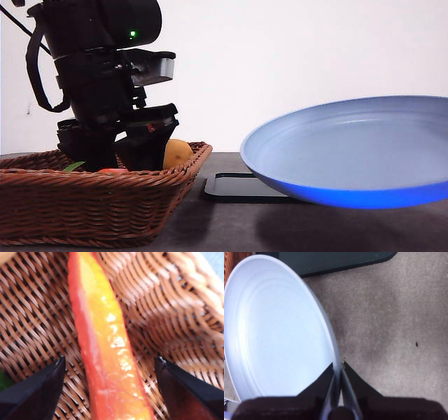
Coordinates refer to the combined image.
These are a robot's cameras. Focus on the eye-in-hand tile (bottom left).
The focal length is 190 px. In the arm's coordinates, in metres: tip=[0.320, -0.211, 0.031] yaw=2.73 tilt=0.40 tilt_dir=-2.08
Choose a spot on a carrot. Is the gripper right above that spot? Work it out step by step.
Carrot: pixel (103, 348)
Where the gripper would land: (110, 359)
Offset right in the picture ~ -0.005 m
Offset up in the picture ~ 0.012 m
Picture right, in the arm's axes = (cos(yaw), sin(yaw)) = (cos(2.73), sin(2.73)) = (-0.916, 0.400)
Picture up, in the arm's axes = (-sin(yaw), cos(yaw)) = (-0.400, -0.916)
Move = offset right * picture right + offset up * picture up = -0.005 * (-0.916, 0.400) + 0.012 * (-0.400, -0.916) = (0.000, -0.013) m
Target = tip + move = (0.320, -0.211) + (0.000, -0.013) = (0.320, -0.224) m
Distance to move = sqrt(0.000**2 + (-0.013)**2) = 0.013 m
Lined up (within 0.02 m)? 0.013 < 0.02, so yes
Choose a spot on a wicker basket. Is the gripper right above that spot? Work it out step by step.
Wicker basket: pixel (184, 305)
Where the gripper would land: (110, 359)
Offset right in the picture ~ 0.039 m
Offset up in the picture ~ 0.035 m
Picture right, in the arm's axes = (cos(yaw), sin(yaw)) = (cos(2.73), sin(2.73)) = (-0.916, 0.400)
Picture up, in the arm's axes = (-sin(yaw), cos(yaw)) = (-0.400, -0.916)
Move = offset right * picture right + offset up * picture up = 0.039 * (-0.916, 0.400) + 0.035 * (-0.400, -0.916) = (-0.050, -0.016) m
Target = tip + move = (0.320, -0.211) + (-0.050, -0.016) = (0.270, -0.227) m
Distance to move = sqrt((-0.050)**2 + (-0.016)**2) = 0.052 m
Lined up (within 0.02 m)? 0.052 >= 0.02, so no
